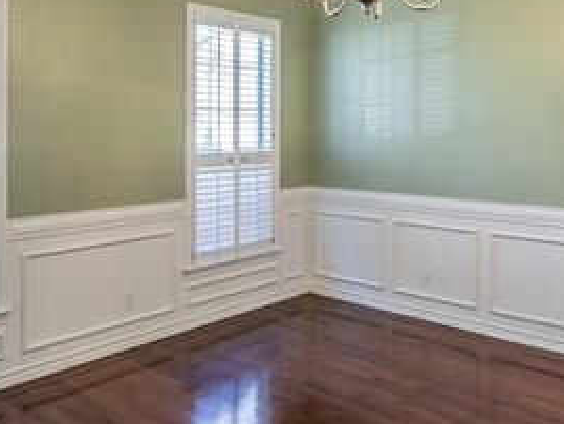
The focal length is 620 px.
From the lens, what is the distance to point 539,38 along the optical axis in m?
3.80

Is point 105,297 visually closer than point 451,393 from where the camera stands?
No

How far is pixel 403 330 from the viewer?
4.50 m

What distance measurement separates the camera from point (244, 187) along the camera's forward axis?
4846mm

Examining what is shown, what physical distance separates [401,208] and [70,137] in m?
2.38

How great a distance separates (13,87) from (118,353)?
1.77 m

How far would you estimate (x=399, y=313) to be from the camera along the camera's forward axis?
4845 mm

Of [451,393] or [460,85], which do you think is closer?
[451,393]

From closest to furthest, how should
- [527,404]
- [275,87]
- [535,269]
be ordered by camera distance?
[527,404] < [535,269] < [275,87]

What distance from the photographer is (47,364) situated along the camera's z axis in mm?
3996

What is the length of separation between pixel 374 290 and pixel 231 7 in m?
2.46

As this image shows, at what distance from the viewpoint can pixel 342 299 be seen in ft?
17.3

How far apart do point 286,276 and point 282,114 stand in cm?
133

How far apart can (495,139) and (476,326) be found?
1.32 meters

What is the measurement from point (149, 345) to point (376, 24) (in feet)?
9.29

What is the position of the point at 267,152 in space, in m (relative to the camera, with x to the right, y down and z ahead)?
(-0.10, -0.49, 4.97)

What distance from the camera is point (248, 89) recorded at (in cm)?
476

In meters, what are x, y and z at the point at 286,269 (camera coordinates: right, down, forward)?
(0.06, 0.45, 5.30)

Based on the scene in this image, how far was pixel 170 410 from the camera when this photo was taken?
11.4ft

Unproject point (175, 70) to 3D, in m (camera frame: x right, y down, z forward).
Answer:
(-0.72, -0.99, 4.33)

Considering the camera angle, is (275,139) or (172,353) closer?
(172,353)

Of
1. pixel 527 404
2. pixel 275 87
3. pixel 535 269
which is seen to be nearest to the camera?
pixel 527 404

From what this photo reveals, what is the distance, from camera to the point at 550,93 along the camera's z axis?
3799 mm
